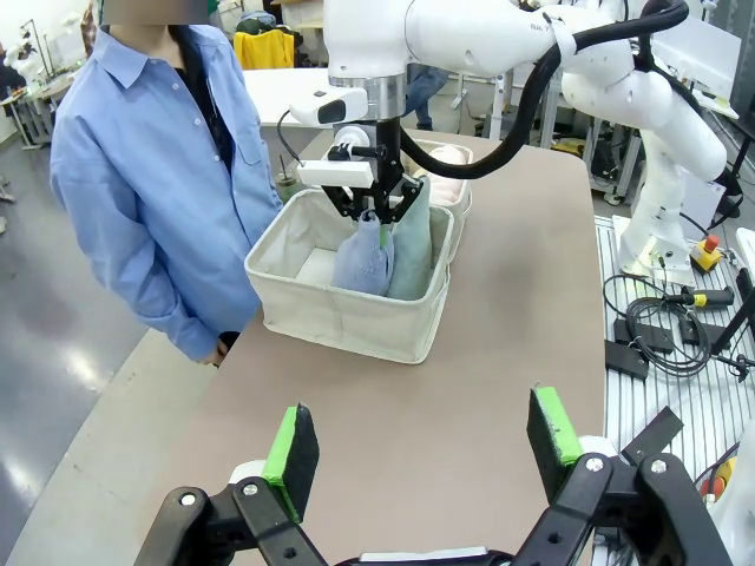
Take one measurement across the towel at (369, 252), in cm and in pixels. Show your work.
Real size: about 7.5 cm
Edges: (340, 246), (393, 257)
Size in pixels = sqrt((393 - 340)^2 + (257 - 246)^2) = 54 px
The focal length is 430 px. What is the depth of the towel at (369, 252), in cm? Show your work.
Distance = focal length * real size / size in pixels = 430 * 7.5 / 54 = 59.7 cm
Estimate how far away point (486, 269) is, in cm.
77.8
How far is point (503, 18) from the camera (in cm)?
35.0
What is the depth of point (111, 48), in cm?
49.6
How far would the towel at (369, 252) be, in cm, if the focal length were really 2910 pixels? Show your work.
Distance = focal length * real size / size in pixels = 2910 * 7.5 / 54 = 404.2 cm
